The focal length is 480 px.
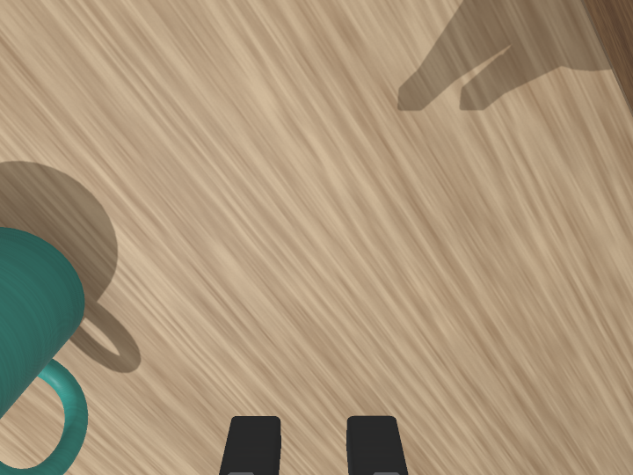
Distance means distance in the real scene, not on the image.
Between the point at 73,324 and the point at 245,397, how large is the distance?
0.097 meters

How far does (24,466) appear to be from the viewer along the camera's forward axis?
280 millimetres

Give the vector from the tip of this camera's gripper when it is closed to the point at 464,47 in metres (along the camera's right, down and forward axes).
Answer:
(0.063, -0.119, 0.108)

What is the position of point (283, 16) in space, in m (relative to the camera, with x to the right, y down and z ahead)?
(-0.014, -0.091, 0.197)

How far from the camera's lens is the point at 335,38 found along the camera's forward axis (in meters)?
0.201

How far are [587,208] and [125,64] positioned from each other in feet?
0.725

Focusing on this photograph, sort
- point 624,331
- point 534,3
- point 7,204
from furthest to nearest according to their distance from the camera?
point 624,331, point 7,204, point 534,3

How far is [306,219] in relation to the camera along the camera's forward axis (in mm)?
229

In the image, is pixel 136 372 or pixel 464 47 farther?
pixel 136 372

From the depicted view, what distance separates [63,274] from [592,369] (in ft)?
0.915

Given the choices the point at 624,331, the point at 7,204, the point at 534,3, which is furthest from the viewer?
the point at 624,331

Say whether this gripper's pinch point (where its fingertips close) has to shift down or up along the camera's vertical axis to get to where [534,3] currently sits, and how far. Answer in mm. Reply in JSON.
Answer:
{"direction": "up", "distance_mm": 135}

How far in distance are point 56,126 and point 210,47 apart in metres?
0.078

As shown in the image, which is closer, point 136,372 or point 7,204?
point 7,204

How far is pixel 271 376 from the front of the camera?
0.260m

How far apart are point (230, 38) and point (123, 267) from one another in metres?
0.121

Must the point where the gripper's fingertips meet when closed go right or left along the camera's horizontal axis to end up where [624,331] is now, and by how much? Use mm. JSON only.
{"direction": "right", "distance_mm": 164}

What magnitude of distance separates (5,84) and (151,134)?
0.064 metres

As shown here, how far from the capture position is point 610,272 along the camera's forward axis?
9.48 inches

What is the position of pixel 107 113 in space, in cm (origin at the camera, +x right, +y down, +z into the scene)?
(-9.2, -5.4, 21.0)

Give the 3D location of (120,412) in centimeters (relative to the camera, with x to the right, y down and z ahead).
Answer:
(-11.0, 9.8, 26.7)

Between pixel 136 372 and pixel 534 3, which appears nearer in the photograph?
pixel 534 3

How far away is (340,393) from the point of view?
265mm

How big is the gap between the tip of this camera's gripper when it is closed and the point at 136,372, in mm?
193

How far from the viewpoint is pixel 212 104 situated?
0.687 feet

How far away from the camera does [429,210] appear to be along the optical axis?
228 millimetres

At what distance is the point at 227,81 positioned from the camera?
0.206m
